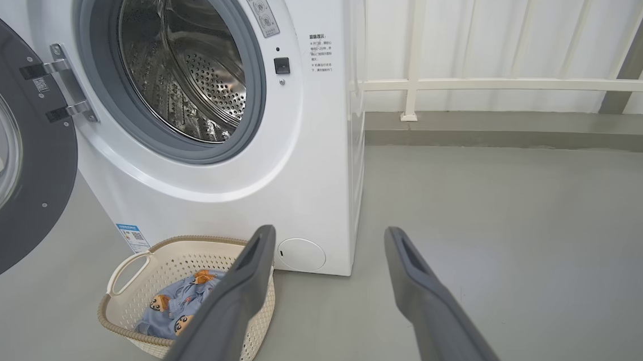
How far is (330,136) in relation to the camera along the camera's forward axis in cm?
42.7

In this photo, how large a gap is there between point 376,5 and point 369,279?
38.39 inches

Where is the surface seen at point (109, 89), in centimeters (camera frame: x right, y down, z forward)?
(-37.1, -16.0, 47.9)

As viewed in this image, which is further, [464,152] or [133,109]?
[464,152]

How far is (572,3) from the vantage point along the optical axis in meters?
0.916

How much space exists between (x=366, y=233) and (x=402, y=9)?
843mm

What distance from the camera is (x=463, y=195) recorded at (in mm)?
857

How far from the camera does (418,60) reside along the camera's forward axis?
1066mm

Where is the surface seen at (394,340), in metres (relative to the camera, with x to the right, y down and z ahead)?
(0.132, 0.291, 0.495)

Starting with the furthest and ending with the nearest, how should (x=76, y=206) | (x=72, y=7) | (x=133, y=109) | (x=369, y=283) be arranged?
(x=76, y=206), (x=369, y=283), (x=133, y=109), (x=72, y=7)

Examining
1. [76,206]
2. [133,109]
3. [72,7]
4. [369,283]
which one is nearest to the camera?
[72,7]

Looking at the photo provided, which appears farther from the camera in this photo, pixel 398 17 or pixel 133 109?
pixel 398 17

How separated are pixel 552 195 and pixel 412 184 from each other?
1.329ft

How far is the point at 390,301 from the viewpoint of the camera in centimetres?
56.4

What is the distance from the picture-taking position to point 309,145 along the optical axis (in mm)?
443

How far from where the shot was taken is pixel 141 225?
63.8 cm

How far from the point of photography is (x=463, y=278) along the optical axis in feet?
1.957

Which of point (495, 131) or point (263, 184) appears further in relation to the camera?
point (495, 131)

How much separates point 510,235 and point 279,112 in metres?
0.650

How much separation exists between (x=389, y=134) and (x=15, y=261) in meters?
1.114

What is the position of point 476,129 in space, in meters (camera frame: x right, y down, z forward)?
(0.618, -0.205, 1.110)

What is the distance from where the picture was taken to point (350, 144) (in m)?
0.459

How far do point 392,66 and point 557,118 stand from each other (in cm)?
72.3
